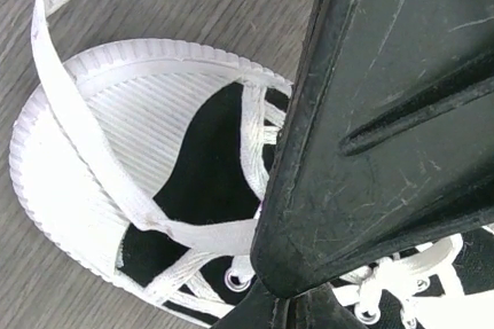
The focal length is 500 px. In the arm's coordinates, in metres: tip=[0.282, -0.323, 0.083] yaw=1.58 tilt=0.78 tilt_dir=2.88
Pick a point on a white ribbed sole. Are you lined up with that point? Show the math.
White ribbed sole: pixel (148, 80)
Going straight down, the gripper lands at: (250, 231)
Error right in the image ≈ -0.038 m
Error up in the image ≈ 0.056 m
Image right, in the arm's axes = (cos(yaw), sin(yaw)) = (cos(1.58), sin(1.58)) = (-0.009, 1.000)
Image up, in the arm's axes = (-sin(yaw), cos(yaw)) = (-1.000, -0.009)
Move = error right × image right + error up × image up = -0.038 × (-0.009, 1.000) + 0.056 × (-1.000, -0.009) = (-0.056, -0.039) m
New position = tip + move = (0.282, -0.323) + (-0.056, -0.039) = (0.226, -0.362) m
Distance to move = √((-0.056)² + (-0.039)²) = 0.068 m
Lined up (within 0.02 m)? 0.068 ≥ 0.02, so no
